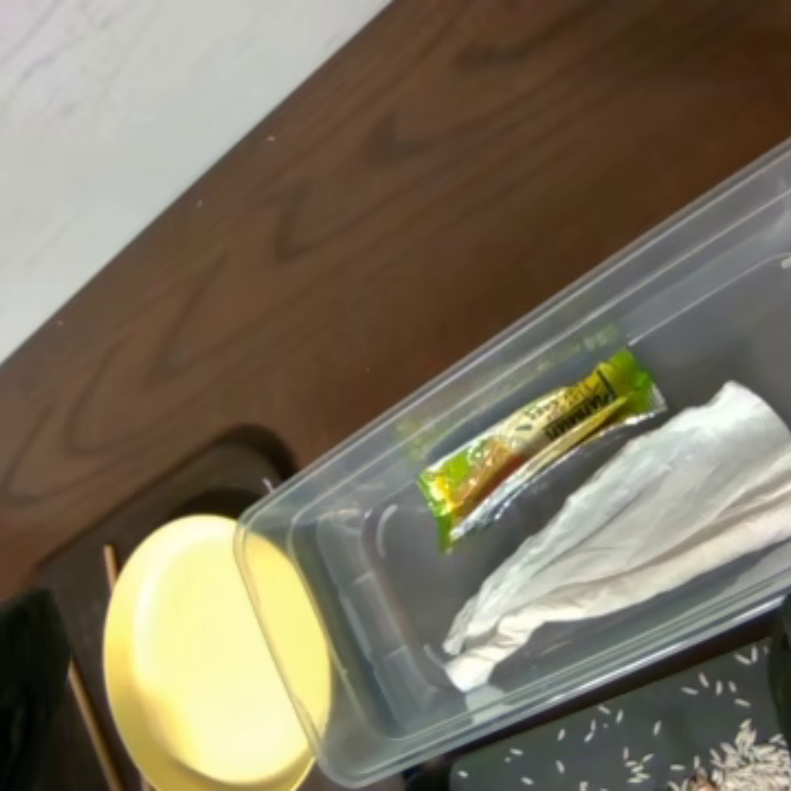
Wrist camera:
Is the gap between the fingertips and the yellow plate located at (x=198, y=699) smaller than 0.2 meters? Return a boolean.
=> false
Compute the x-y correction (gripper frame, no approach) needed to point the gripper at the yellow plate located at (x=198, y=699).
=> 0.142 meters to the left and 0.312 meters down
